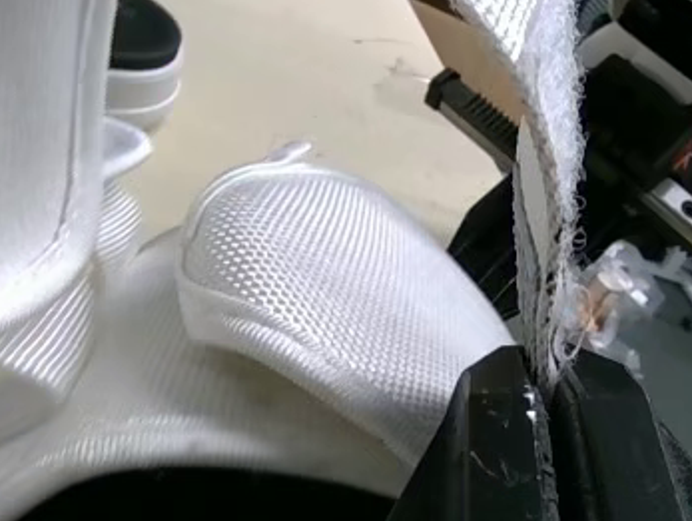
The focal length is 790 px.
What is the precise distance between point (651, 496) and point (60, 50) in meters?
0.093

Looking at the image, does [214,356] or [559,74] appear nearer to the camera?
[559,74]

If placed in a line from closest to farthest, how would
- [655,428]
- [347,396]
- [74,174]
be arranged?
[655,428] → [347,396] → [74,174]

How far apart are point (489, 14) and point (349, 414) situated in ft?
0.155

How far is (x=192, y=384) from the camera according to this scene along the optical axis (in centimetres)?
10.9

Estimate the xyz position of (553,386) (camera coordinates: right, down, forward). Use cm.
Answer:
(2.2, 1.4, 8.2)

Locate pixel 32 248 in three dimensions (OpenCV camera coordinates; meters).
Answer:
(-0.045, -0.002, 0.122)

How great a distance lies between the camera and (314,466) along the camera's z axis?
97mm

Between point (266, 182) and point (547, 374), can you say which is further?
point (266, 182)

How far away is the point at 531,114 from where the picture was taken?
0.080 metres

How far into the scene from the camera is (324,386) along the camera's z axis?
0.306ft

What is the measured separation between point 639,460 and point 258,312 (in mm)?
52

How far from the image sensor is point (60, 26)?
0.109 meters

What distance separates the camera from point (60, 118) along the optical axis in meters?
0.118

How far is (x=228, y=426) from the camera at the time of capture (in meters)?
0.100

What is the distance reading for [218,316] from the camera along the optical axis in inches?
4.03

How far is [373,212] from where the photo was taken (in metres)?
0.127

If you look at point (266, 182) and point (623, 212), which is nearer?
point (266, 182)

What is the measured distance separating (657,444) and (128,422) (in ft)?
0.222

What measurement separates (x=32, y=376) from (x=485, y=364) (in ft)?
0.226

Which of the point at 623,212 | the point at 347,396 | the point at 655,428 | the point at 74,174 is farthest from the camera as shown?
the point at 623,212

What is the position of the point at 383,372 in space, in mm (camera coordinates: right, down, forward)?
(5, 14, 96)

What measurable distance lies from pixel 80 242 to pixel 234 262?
34 millimetres
